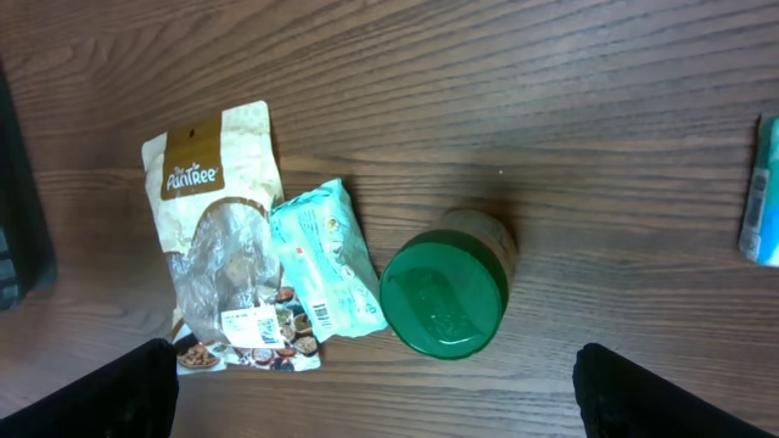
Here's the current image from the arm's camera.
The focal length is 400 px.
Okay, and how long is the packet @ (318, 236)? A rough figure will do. 12 cm.
